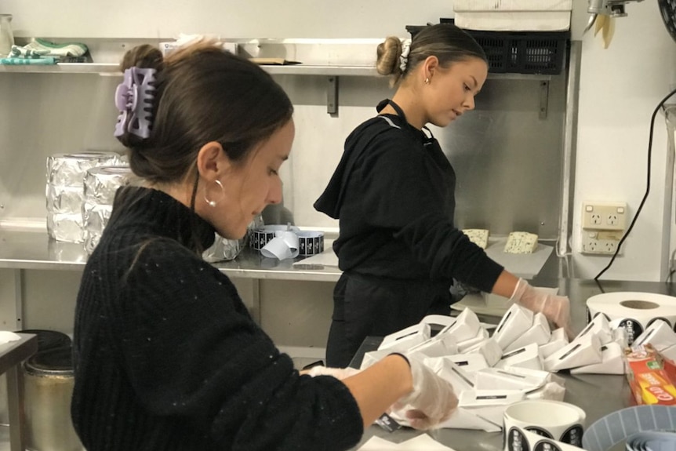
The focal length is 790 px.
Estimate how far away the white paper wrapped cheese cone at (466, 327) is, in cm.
133.6
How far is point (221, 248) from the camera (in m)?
2.348
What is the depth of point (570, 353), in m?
1.237
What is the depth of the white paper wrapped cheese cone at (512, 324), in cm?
135.3
